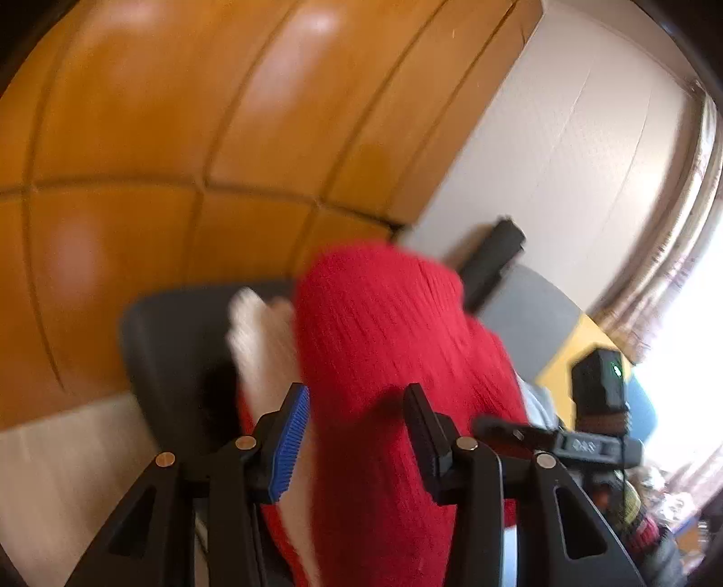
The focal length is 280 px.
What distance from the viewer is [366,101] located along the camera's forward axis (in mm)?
589

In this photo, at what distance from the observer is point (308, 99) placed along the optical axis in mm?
481

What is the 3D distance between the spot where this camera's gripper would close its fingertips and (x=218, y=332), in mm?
384

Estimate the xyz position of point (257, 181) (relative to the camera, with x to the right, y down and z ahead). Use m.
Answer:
(-0.230, -0.308, 0.566)

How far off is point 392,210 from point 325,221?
38.0 cm

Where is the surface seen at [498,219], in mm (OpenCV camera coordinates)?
(677, -450, 1144)

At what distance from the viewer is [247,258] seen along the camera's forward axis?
71.1cm

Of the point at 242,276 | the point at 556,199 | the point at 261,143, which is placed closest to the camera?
the point at 261,143

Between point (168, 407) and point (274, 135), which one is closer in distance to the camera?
point (168, 407)

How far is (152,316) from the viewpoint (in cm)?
37.5

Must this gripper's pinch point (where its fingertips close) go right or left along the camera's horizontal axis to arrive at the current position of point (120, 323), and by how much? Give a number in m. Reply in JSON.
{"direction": "left", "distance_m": 0.379}

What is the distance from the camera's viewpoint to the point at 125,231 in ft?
1.296

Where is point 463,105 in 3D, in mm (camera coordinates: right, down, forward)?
(459, -888, 873)

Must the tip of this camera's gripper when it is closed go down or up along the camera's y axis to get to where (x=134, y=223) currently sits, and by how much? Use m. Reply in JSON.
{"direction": "up", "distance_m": 0.215}

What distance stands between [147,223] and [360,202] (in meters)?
0.682

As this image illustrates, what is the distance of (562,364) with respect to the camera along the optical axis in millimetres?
866

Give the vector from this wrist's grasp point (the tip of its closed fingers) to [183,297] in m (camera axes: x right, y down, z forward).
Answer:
(-0.321, -0.064, 0.316)

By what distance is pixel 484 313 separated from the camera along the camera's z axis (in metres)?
1.039

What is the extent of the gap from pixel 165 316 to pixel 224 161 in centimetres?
33.6

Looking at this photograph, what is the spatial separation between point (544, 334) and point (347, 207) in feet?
2.921

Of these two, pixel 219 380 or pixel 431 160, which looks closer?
pixel 219 380

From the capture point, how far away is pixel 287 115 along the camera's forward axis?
0.483 meters

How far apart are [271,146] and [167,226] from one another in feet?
0.949

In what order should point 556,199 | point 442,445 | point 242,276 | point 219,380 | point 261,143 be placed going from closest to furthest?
point 442,445 < point 219,380 < point 261,143 < point 242,276 < point 556,199

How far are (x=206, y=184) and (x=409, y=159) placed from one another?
745 millimetres

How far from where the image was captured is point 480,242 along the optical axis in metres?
1.224
